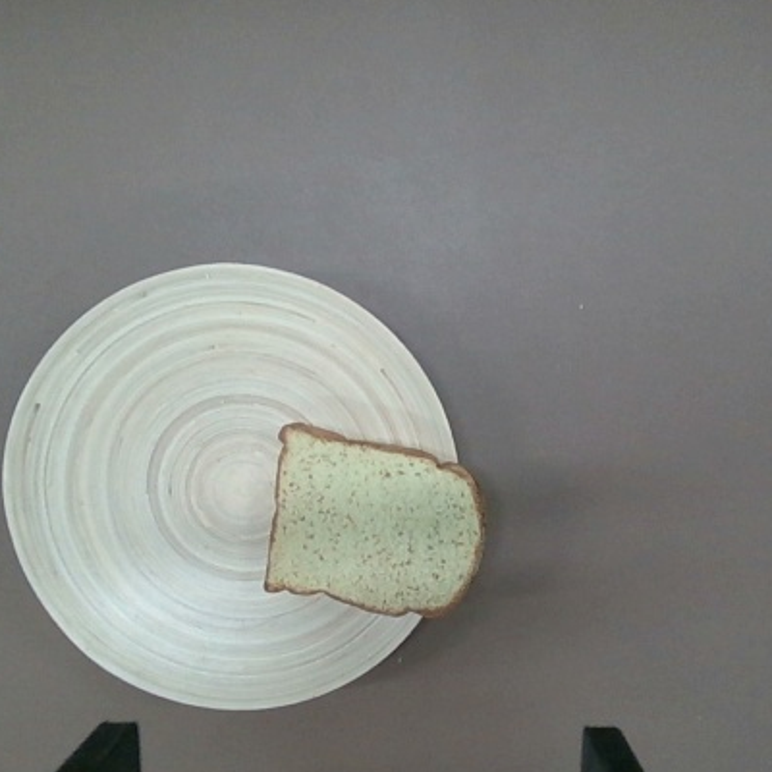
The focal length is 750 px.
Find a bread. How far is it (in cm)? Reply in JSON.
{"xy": [377, 525], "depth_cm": 48.7}
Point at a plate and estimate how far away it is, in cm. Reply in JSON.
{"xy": [149, 415], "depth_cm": 50.3}
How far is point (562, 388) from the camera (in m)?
0.519
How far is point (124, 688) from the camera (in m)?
0.552
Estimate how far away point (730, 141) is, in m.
0.495
